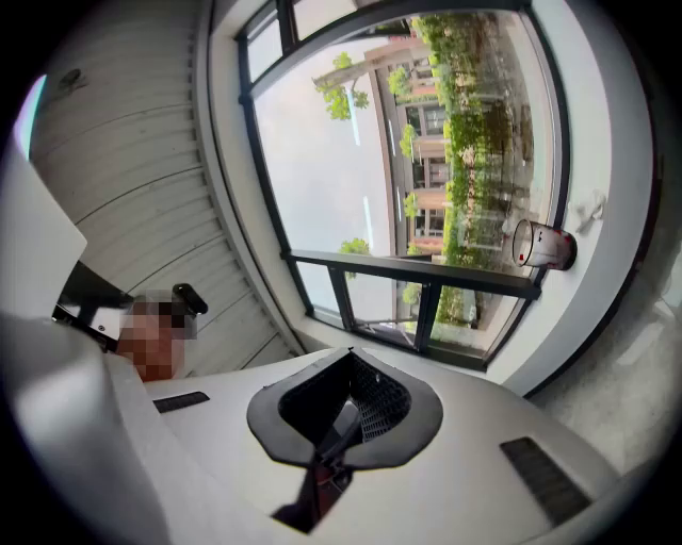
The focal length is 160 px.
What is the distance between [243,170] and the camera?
1064 mm

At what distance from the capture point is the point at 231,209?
1132 millimetres

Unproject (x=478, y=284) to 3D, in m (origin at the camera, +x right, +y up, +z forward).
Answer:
(0.704, -0.077, 0.709)

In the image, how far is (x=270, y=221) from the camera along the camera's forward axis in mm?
1407

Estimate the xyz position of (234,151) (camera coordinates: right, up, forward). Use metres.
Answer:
(-0.886, 0.945, 0.949)

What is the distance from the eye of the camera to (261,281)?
1.54m

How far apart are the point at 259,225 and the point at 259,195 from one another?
0.883ft

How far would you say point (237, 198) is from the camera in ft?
3.59

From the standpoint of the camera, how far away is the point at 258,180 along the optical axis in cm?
120.4

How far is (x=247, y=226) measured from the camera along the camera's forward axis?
48.45 inches

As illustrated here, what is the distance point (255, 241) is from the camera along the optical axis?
131.9 cm

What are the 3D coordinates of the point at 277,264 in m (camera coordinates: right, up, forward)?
(-0.706, 0.059, 1.570)

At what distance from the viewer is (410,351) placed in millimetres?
1290
